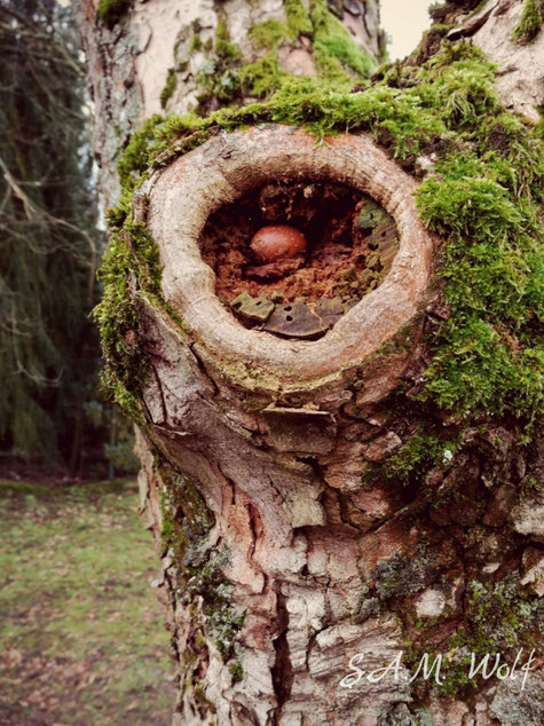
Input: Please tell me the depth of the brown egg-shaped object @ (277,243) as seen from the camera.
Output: 34 cm
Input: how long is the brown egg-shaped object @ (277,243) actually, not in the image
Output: 3 cm
